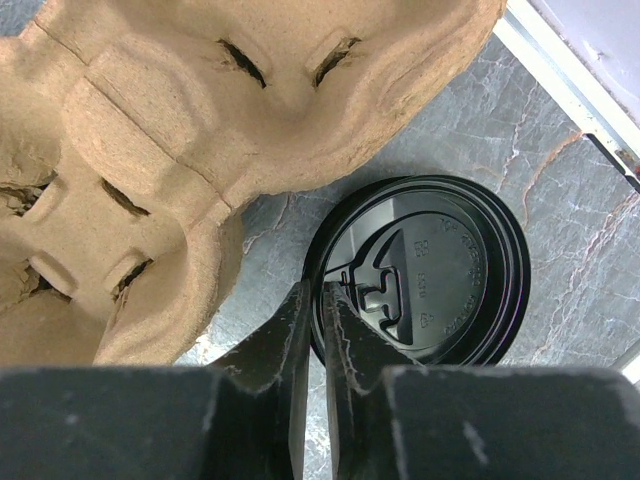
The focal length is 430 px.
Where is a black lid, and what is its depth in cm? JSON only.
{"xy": [418, 244], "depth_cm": 17.7}
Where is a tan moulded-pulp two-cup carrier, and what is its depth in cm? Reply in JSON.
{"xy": [100, 130], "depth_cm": 11.2}
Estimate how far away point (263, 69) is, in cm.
14.9
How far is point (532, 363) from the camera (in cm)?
21.1
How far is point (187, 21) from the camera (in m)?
0.143
